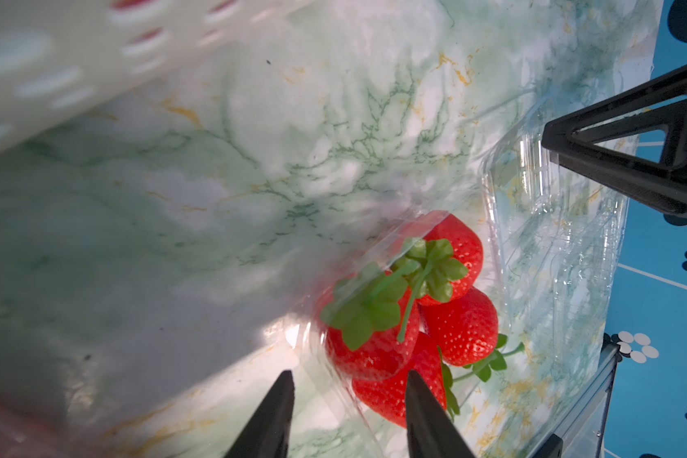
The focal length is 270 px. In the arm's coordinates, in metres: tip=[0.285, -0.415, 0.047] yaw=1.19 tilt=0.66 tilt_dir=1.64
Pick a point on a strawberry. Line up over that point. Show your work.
Strawberry: pixel (460, 320)
Spot straight below the gripper: (303, 344)
Offset right in the image ≈ 0.069 m
Offset up in the image ≈ 0.002 m
Image right, in the arm's axes = (cos(yaw), sin(yaw)) = (cos(1.19), sin(1.19)) = (0.372, 0.928)
Image up, in the arm's axes = (-sin(yaw), cos(yaw)) = (-0.928, 0.372)
Move = offset right * image right + offset up * image up = 0.069 * (0.372, 0.928) + 0.002 * (-0.928, 0.372) = (0.024, 0.065) m
Goal = tip + move = (0.285, -0.415) + (0.024, 0.065) = (0.309, -0.350) m
Distance to move = sqrt(0.024^2 + 0.065^2) = 0.069 m
Lined up to begin with (within 0.02 m)? 0.069 >= 0.02, so no
